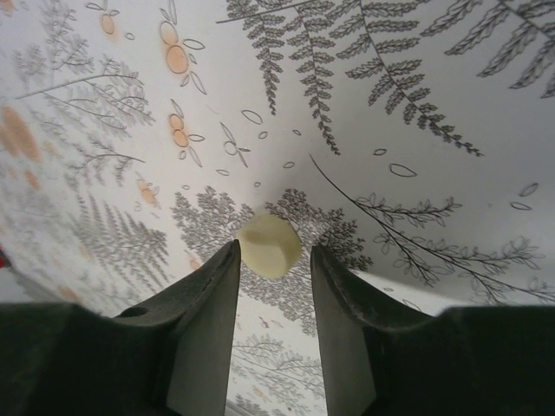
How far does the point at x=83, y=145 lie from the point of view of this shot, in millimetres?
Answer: 222
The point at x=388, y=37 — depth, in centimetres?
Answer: 9.3
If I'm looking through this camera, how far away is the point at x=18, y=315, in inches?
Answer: 1.3
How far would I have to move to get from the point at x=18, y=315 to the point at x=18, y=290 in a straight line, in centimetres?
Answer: 80.1
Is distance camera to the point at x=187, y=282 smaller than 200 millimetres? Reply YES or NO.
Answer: YES
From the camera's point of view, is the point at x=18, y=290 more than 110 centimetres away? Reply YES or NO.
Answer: NO
